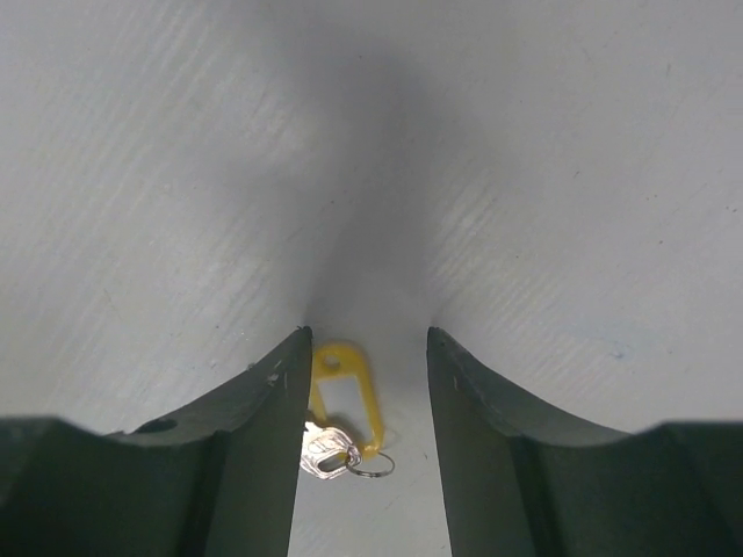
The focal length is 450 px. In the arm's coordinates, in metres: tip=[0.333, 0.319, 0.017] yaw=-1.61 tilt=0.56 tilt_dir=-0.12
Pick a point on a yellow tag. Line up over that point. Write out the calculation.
Yellow tag: at (337, 360)
Going straight down, the gripper lands at: (368, 333)
Error right in the image ≈ -0.011 m
Error up in the image ≈ -0.009 m
Image right, in the arm's axes = (cos(yaw), sin(yaw)) = (cos(-1.61), sin(-1.61)) = (-0.039, -0.999)
Image up, in the arm's axes = (-sin(yaw), cos(yaw)) = (0.999, -0.039)
Move = error right × image right + error up × image up = -0.011 × (-0.039, -0.999) + (-0.009) × (0.999, -0.039) = (-0.009, 0.011) m
Target = tip + move = (0.333, 0.319) + (-0.009, 0.011) = (0.324, 0.330) m
Distance to move = √((-0.009)² + 0.011²) = 0.014 m
Already lined up (within 0.02 m)? 0.014 < 0.02, so yes
